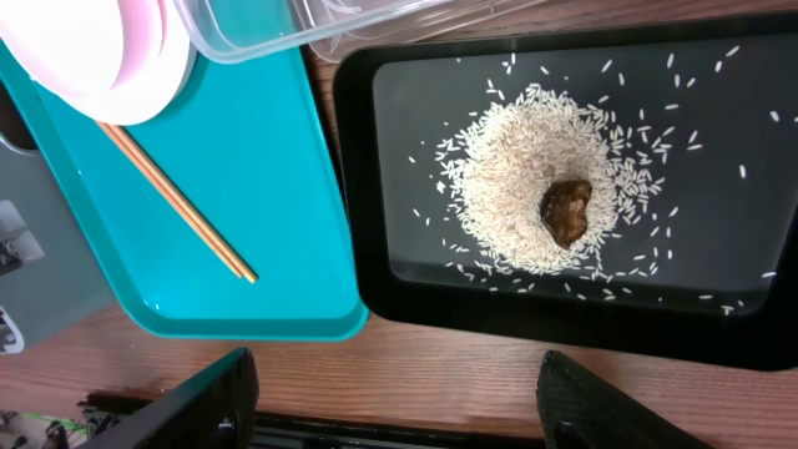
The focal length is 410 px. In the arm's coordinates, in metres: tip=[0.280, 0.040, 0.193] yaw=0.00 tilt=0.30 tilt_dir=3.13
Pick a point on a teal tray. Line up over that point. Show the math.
Teal tray: at (233, 141)
Spot straight below the gripper: (485, 156)
Gap right in the image ≈ -0.203 m
Gap up in the image ≈ -0.005 m, after correcting for the viewing angle (in raw pixels, the point is above the landing spot)
Image right, in the arm's axes = (cos(yaw), sin(yaw)) = (cos(0.00), sin(0.00)) = (1.000, 0.000)
Image up, in the arm's axes = (-sin(yaw), cos(yaw)) = (0.000, 1.000)
Move = gap right * image right + gap up * image up = -0.203 * (1.000, 0.000) + (-0.005) * (0.000, 1.000) = (-0.203, -0.005) m
New position = tip + move = (0.280, 0.040) + (-0.203, -0.005) = (0.077, 0.035) m
Length of the move = sqrt((-0.203)^2 + (-0.005)^2) = 0.203 m
Lined up before moving (within 0.02 m)? 0.203 >= 0.02, so no
